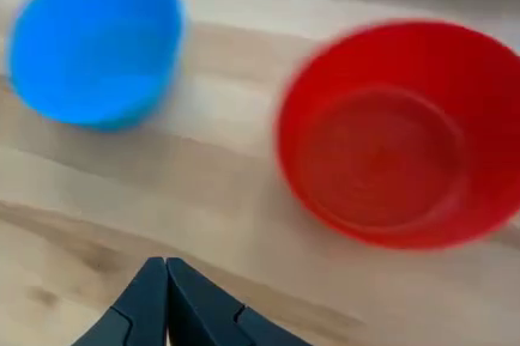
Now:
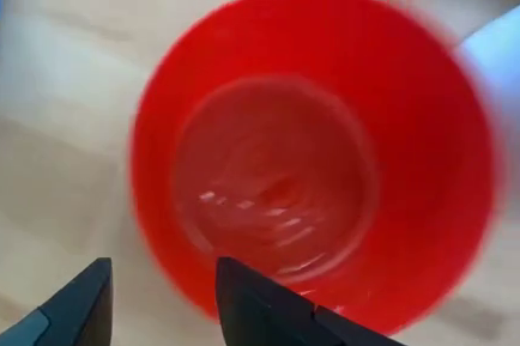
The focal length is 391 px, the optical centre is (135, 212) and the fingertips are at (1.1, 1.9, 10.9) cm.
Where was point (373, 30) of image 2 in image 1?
[447, 45]
